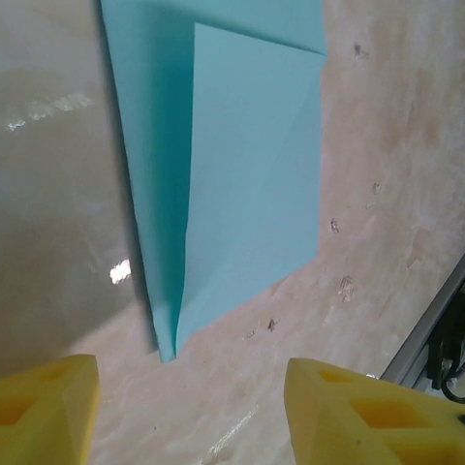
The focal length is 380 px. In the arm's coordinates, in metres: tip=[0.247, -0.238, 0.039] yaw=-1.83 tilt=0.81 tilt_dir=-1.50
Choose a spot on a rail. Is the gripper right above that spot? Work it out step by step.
Rail: at (435, 316)
Going straight down, the gripper lands at: (131, 338)
Error right in the picture ≈ 0.325 m
Error up in the picture ≈ -0.092 m, ignoring height (the point only appears above the landing spot because of the viewpoint)
Picture right, in the arm's axes = (cos(yaw), sin(yaw)) = (cos(-1.83), sin(-1.83)) = (-0.256, -0.967)
Picture up, in the arm's axes = (-sin(yaw), cos(yaw)) = (0.967, -0.256)
Move = error right × picture right + error up × picture up = 0.325 × (-0.256, -0.967) + (-0.092) × (0.967, -0.256) = (-0.172, -0.291) m
Goal = tip + move = (0.247, -0.238) + (-0.172, -0.291) = (0.075, -0.529) m
Length of the move = √((-0.172)² + (-0.291)²) = 0.338 m
Lined up (within 0.02 m)? 0.338 ≥ 0.02, so no
